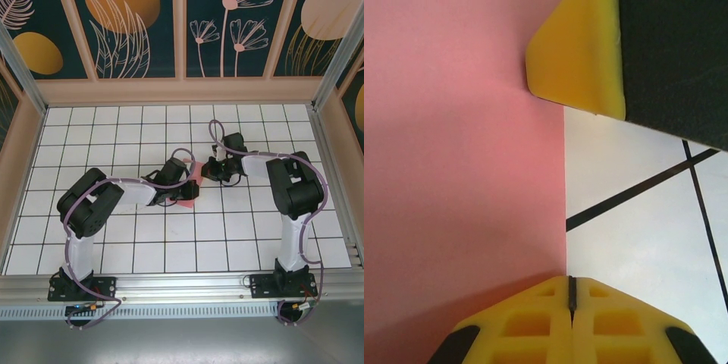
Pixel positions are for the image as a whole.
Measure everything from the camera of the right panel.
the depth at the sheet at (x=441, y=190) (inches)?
3.2
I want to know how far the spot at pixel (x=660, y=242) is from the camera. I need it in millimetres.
121
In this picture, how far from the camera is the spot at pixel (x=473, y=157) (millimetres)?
85
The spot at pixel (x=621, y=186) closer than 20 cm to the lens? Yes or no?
yes
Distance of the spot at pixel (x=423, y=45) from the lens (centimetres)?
8.1
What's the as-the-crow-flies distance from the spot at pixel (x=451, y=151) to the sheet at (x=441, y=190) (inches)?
0.4
